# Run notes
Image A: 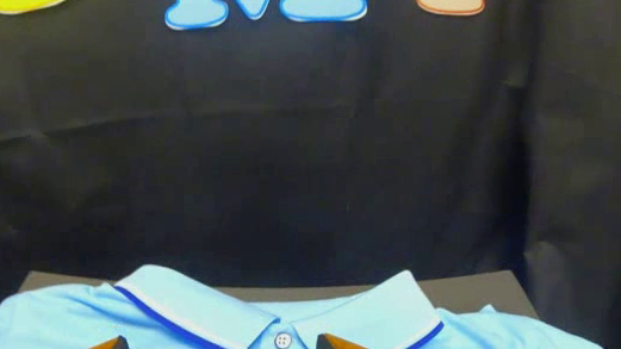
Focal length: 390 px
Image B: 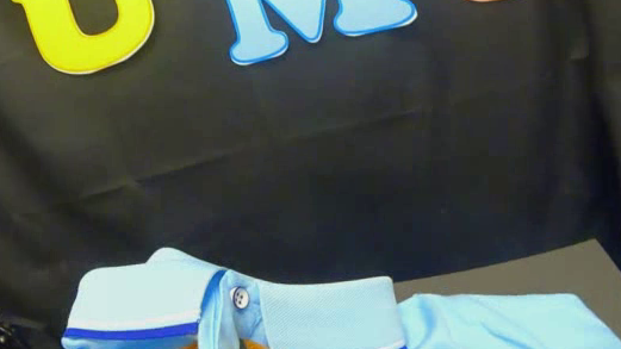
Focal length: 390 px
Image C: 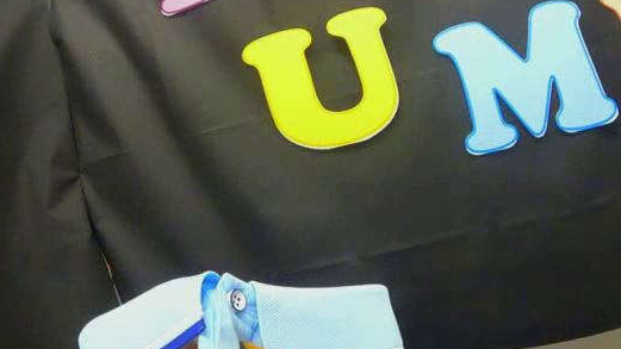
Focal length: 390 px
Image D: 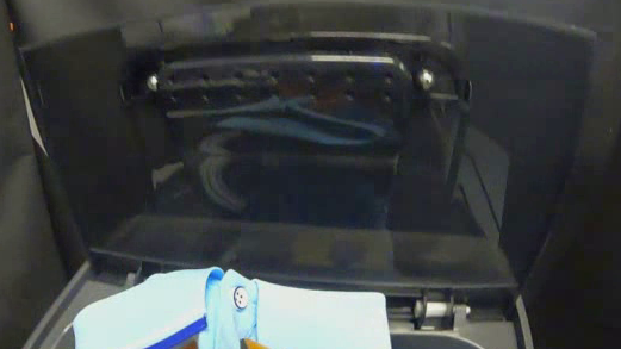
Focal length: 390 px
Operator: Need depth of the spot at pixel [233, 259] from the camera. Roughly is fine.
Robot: about 28 cm
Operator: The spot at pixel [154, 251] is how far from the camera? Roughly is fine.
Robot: about 29 cm
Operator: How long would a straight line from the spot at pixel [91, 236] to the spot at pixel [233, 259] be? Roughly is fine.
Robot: about 13 cm
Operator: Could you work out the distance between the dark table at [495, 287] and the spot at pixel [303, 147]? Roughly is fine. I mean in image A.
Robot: about 54 cm
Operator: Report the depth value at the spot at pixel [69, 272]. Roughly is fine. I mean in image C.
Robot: about 73 cm
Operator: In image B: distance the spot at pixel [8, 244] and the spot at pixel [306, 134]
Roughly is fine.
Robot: about 77 cm
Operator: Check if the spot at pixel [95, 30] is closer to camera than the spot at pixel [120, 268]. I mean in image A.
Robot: yes
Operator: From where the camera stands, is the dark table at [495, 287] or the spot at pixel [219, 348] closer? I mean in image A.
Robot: the spot at pixel [219, 348]
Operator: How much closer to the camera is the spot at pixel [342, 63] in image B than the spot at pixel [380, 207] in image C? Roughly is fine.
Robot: 15 cm
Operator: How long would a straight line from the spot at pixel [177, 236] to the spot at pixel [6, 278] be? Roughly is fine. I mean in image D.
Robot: about 52 cm
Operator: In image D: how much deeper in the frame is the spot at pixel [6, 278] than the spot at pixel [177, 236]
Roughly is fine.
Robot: about 24 cm
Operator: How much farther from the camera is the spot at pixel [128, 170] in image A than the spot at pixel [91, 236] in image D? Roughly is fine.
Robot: 41 cm
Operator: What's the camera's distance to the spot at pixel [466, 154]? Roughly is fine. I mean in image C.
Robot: about 78 cm
